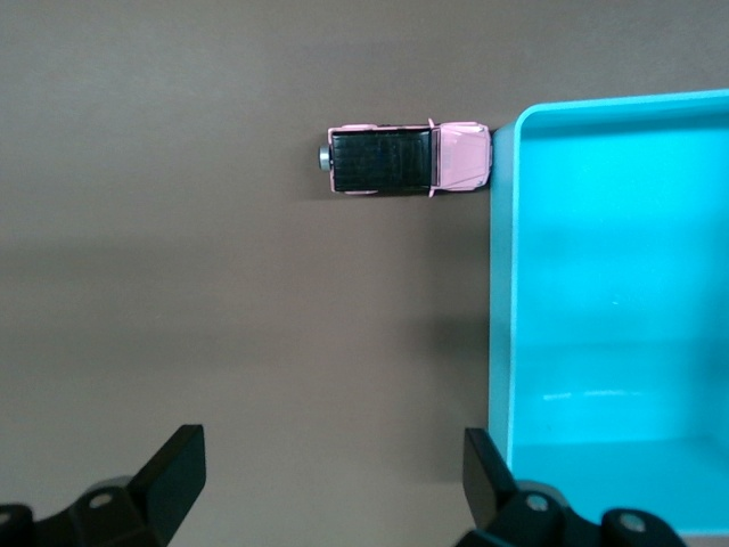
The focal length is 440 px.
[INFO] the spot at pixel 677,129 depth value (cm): 32.2
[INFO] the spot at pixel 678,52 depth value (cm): 30.9
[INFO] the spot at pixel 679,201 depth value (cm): 33.9
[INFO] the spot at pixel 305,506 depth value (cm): 42.4
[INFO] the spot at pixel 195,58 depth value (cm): 31.7
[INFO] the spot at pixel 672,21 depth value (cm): 30.4
